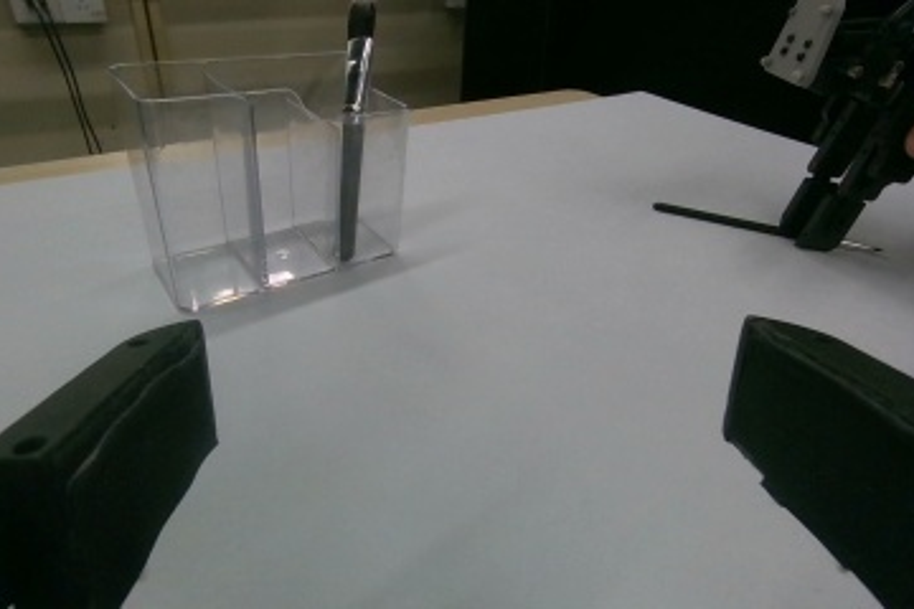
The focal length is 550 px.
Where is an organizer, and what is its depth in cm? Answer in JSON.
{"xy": [232, 123], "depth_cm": 22.8}
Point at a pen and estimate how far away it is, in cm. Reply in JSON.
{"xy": [351, 194], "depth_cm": 28.2}
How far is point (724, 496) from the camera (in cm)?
20.2
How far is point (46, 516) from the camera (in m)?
0.058
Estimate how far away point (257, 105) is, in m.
0.230
